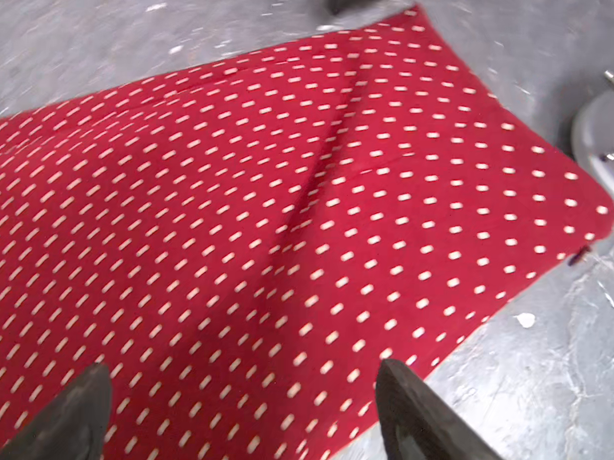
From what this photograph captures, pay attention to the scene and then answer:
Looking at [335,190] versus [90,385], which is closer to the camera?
[90,385]

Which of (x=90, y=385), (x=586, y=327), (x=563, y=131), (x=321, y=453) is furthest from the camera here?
(x=563, y=131)

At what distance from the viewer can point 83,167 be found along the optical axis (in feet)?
0.650

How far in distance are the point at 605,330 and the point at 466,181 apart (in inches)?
3.95

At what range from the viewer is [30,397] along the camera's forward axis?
15.9 cm

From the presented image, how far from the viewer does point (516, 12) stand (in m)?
0.277

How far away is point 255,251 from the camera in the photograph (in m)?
0.196

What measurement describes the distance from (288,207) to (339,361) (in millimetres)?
83

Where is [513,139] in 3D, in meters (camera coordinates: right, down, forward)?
(0.109, -0.048, 0.204)

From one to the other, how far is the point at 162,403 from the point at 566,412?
20.0 centimetres

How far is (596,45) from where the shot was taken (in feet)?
0.889

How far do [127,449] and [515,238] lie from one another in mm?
213

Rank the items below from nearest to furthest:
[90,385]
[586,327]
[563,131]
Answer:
[90,385] → [586,327] → [563,131]

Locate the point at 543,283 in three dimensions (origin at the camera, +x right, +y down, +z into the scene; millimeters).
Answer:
(127, 26, 218)

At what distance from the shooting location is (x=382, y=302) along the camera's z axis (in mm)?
179

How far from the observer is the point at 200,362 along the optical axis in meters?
0.174

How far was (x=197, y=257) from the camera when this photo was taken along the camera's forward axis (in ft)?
0.625

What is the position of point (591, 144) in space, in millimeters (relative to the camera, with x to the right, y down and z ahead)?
(161, -48, 226)

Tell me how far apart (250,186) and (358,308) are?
0.091 meters

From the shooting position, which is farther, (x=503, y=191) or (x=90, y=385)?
(x=503, y=191)

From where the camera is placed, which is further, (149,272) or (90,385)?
(149,272)

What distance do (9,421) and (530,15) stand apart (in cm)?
42.0

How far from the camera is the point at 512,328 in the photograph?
209 millimetres
